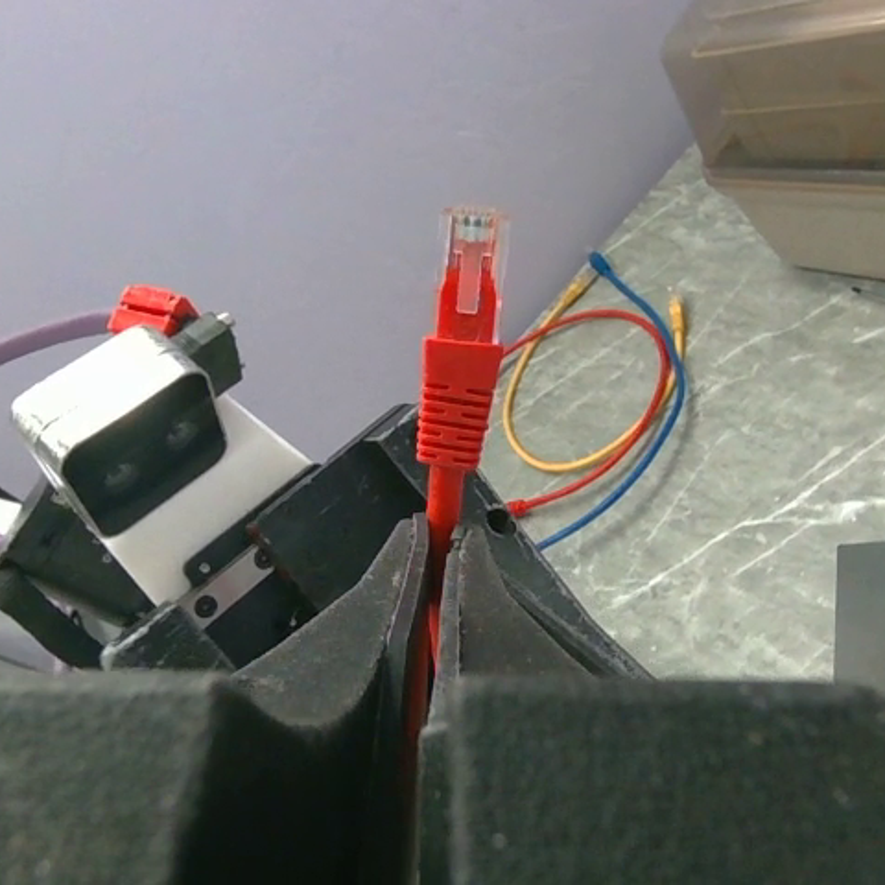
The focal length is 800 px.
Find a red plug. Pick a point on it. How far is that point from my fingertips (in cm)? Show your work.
Where the fingertips would meet: at (442, 539), depth ≈ 14.9 cm
Red plug: at (461, 351), depth ≈ 13.1 cm
Forward = object depth − fingertip depth = 13.1 − 14.9 = -1.8 cm
Right of the fingertips ≈ 0.4 cm
Down from the fingertips ≈ -3.3 cm
Distance = √(forward² + right² + down²) = √((-1.8)² + 0.4² + (-3.3)²) = 3.8 cm
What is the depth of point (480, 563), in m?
0.118
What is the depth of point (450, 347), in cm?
13.1
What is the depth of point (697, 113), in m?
0.529
